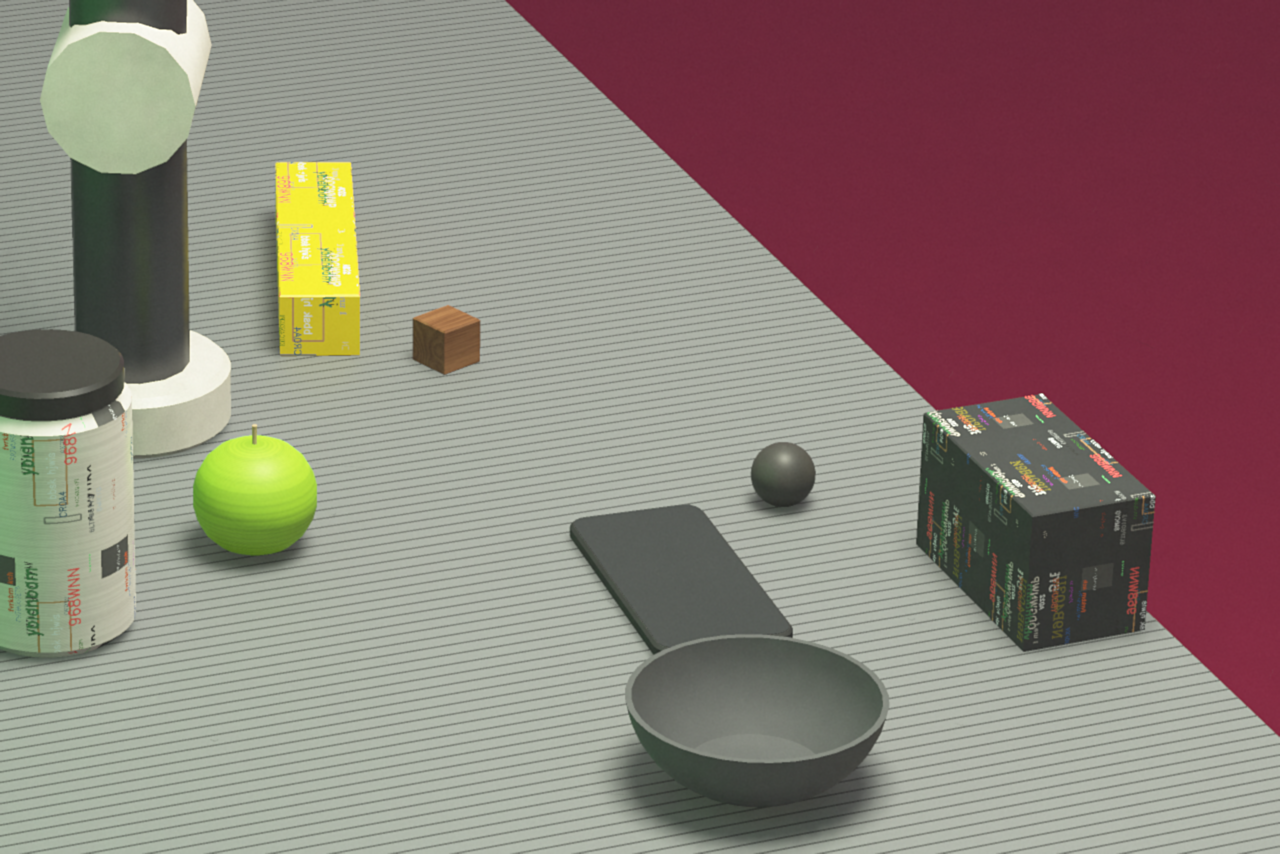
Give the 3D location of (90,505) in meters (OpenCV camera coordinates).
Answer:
(-0.263, 0.038, 2.353)

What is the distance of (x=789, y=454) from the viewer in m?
2.537

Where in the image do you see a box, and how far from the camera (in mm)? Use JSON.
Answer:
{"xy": [317, 260], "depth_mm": 2731}

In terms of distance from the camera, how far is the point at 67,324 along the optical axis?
2.734 meters

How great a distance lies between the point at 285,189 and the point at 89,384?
0.503 m

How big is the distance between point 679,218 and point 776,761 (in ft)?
2.359

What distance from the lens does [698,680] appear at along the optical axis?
232.9 cm

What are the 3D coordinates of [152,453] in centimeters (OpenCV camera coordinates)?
(-25.6, 1.4, 258.1)

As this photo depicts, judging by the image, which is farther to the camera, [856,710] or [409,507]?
[409,507]

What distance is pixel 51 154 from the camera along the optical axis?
9.688 ft

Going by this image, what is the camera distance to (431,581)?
2469 millimetres

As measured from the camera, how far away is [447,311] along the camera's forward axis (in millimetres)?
2700

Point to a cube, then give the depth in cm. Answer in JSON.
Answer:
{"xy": [446, 339], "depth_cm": 267.8}

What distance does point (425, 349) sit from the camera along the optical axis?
2.692m

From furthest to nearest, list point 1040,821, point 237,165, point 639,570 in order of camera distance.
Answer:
point 237,165 > point 639,570 > point 1040,821

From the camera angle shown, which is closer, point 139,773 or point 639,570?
point 139,773

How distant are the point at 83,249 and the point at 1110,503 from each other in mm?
560

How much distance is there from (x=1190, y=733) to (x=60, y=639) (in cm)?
54.6

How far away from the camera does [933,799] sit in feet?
7.499
